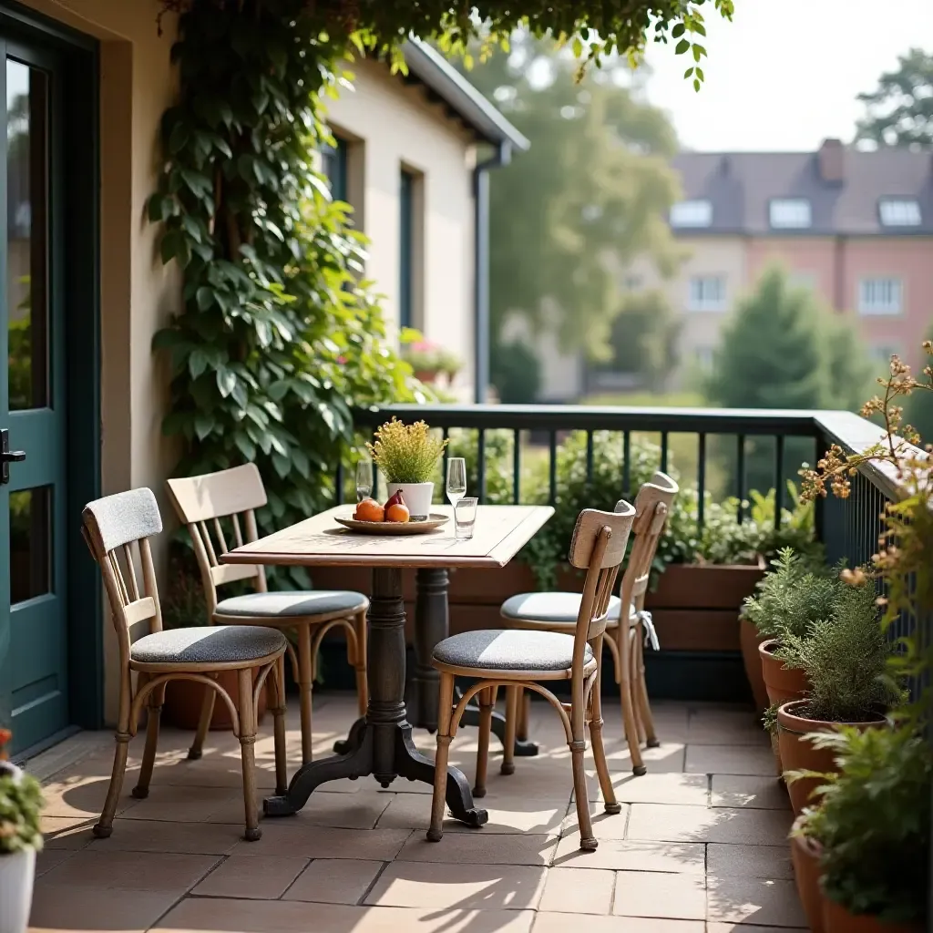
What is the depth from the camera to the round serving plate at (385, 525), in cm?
399.8
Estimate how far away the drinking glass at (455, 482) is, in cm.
398.8
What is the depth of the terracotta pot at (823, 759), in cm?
339.1
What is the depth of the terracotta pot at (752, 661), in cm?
493.4
